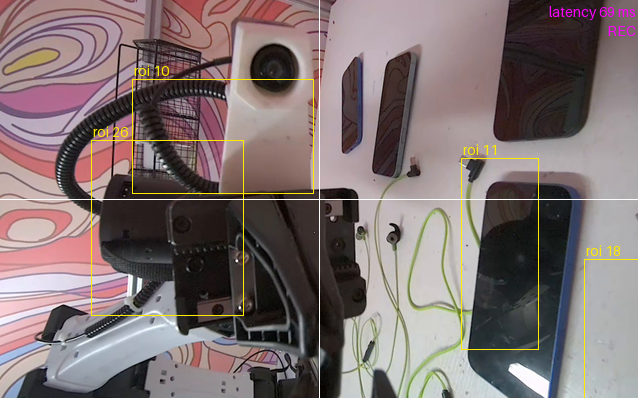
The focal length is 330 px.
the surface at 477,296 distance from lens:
273 millimeters.
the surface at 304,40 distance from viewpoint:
155 millimeters.
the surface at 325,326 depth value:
103 millimeters.
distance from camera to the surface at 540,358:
215 millimeters.
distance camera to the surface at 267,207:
150 millimeters.
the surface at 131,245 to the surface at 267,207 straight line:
123 millimeters.
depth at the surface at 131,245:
221 millimeters.
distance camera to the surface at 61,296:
765 millimeters.
